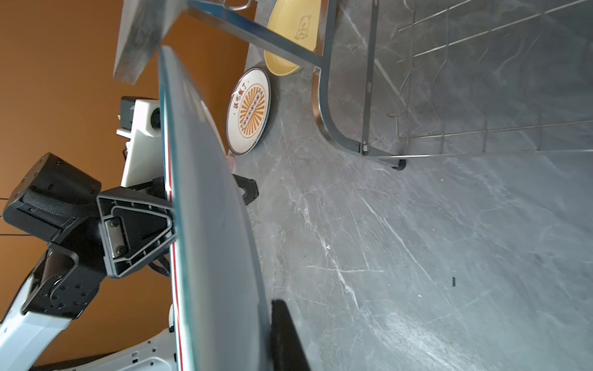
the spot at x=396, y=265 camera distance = 36 centimetres.
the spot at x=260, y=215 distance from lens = 59 centimetres.
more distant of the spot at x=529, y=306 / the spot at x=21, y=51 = The spot at x=21, y=51.
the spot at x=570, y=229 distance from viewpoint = 26 centimetres.
